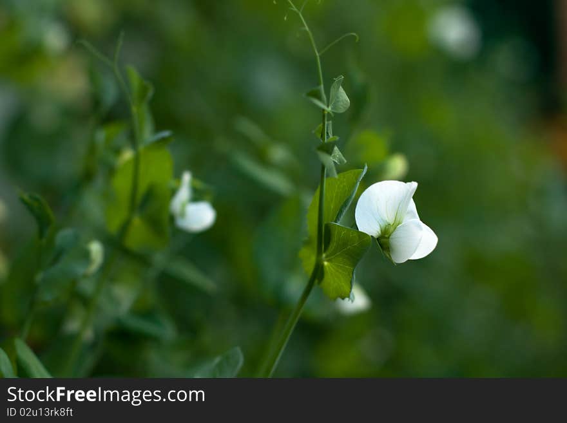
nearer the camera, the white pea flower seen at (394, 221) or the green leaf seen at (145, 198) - the white pea flower
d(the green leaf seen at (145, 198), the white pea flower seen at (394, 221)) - 115 mm
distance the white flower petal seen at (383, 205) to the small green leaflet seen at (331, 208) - 18 mm
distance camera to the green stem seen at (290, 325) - 356 mm
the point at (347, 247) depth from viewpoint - 357 mm
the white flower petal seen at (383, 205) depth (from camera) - 363 mm
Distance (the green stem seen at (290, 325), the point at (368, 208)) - 50 mm
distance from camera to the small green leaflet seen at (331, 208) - 363 mm
